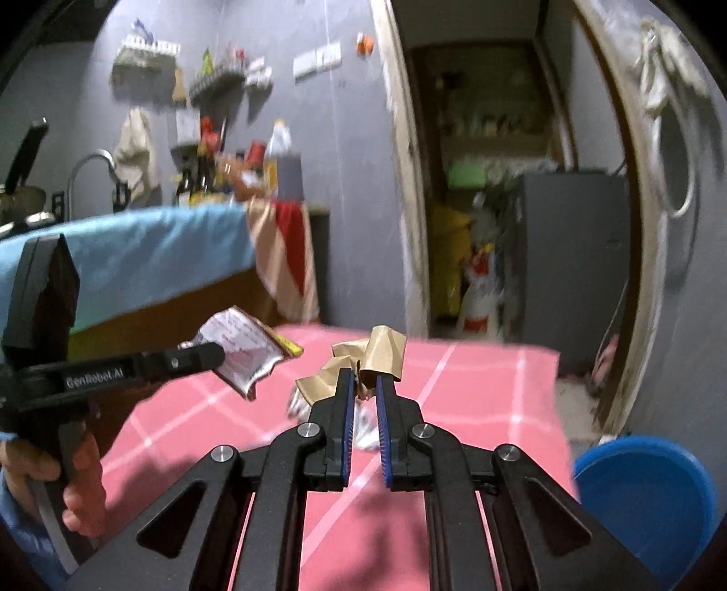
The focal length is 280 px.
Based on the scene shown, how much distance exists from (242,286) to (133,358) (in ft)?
1.351

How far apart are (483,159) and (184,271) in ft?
6.191

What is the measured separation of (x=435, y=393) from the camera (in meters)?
0.293

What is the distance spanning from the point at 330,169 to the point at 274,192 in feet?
0.631

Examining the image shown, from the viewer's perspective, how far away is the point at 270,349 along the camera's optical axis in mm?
186

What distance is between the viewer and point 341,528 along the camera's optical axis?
142mm

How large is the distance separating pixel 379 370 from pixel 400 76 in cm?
80.7

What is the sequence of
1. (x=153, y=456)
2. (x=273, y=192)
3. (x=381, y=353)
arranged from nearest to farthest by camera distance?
(x=381, y=353)
(x=153, y=456)
(x=273, y=192)

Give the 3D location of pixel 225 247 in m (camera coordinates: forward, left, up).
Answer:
(0.441, 0.237, 0.096)

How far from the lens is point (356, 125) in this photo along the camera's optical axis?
25.83 inches

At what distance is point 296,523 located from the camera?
4.6 centimetres

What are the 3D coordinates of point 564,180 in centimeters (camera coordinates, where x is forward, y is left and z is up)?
(74.0, -73.8, 44.3)

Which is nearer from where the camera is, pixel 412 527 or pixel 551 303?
pixel 412 527

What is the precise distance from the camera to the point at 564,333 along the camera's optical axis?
2.914 ft

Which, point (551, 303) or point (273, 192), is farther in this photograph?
point (551, 303)

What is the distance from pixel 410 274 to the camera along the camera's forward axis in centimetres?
73.4

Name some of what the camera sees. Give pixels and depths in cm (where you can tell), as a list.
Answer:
- crumpled tan paper scrap (380, 353): 12.3 cm
- blue bin (645, 496)

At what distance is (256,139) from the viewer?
0.790 meters
